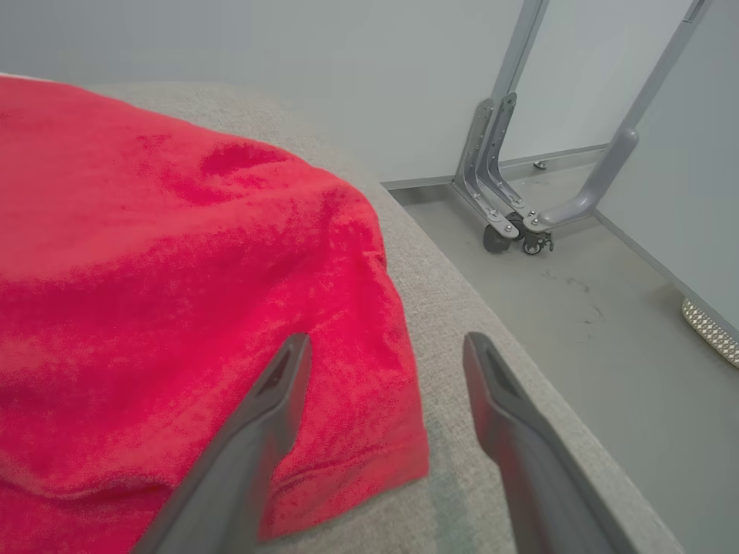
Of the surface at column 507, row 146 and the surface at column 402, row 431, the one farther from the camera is the surface at column 507, row 146.
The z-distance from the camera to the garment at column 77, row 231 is 3.6 inches.
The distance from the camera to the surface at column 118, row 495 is 2.9 inches.
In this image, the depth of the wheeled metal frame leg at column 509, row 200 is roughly 32.5 inches.
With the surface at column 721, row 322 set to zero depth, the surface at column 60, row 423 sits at -21.0 inches.
